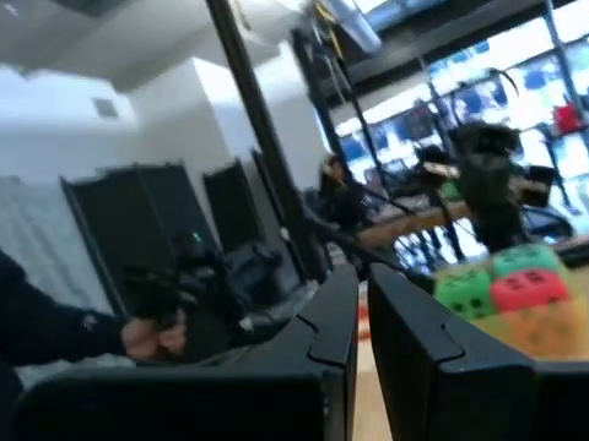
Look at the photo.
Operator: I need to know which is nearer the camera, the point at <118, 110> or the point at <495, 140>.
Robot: The point at <495, 140>
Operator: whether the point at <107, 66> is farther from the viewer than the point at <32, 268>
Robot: Yep
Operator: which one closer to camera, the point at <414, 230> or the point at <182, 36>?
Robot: The point at <414, 230>
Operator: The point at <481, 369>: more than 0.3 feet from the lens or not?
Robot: Nope
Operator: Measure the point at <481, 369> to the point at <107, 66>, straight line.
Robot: Approx. 14.8 feet
